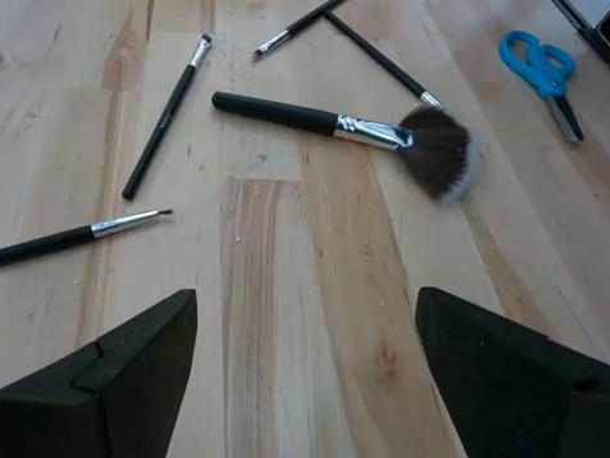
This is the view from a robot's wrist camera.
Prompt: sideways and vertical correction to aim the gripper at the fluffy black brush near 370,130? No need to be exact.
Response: Right by 0.04 metres, then up by 0.03 metres.

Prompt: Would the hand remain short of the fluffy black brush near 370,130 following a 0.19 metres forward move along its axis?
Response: No.

